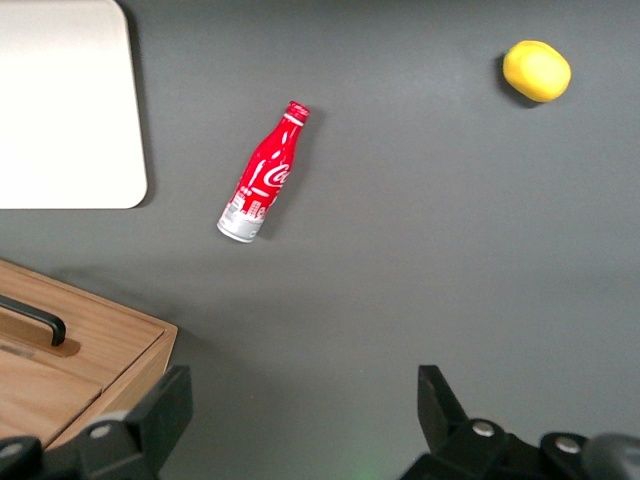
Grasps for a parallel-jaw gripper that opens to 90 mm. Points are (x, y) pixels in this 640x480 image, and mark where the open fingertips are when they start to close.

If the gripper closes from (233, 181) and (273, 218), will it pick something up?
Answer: Yes

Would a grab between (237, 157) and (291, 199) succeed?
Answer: Yes

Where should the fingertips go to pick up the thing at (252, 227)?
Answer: [[243, 159], [291, 187]]

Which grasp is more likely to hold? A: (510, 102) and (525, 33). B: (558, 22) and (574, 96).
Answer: A

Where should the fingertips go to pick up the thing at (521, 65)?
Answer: [[512, 99], [552, 45]]

